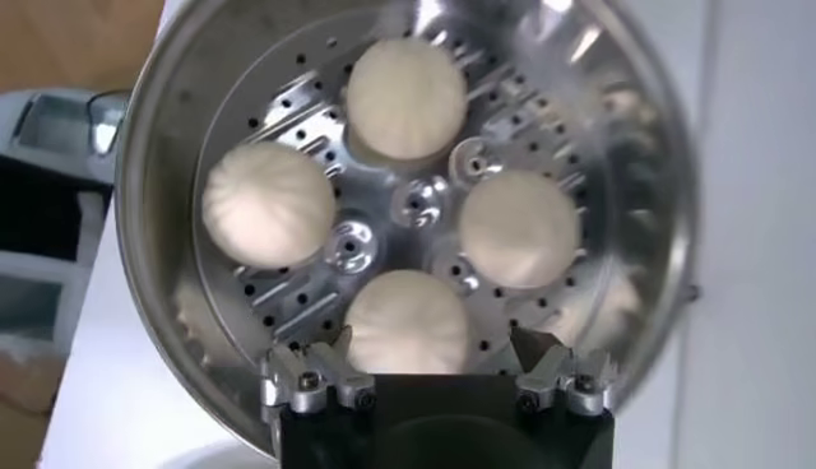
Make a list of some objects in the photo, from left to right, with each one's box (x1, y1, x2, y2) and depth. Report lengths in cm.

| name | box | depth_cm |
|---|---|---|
| metal steamer pot | [116, 0, 696, 454] | 28.7 |
| white steamed bun | [203, 141, 335, 269] | 22.1 |
| white steamed bun | [346, 270, 468, 373] | 22.7 |
| white steamed bun | [347, 38, 468, 161] | 24.3 |
| white steamed bun | [459, 171, 579, 288] | 24.1 |

